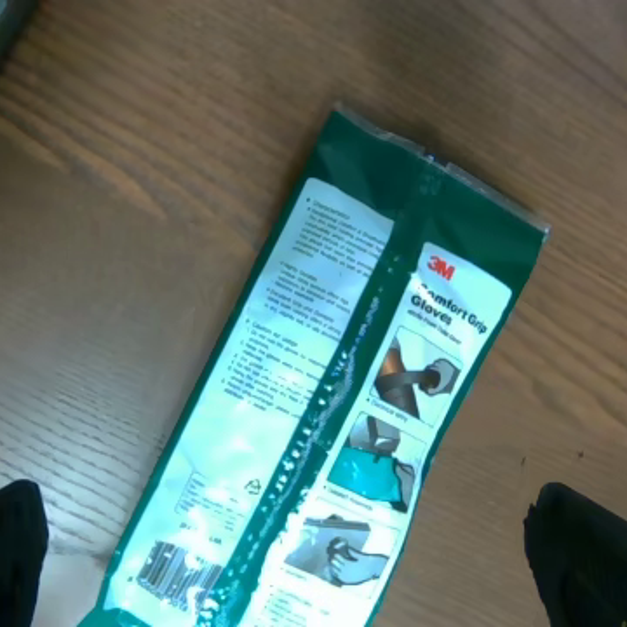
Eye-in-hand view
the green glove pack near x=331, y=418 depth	28.1 centimetres
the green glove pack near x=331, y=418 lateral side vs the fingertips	right
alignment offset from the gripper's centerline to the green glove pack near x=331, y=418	right by 2.5 centimetres; down by 9.8 centimetres
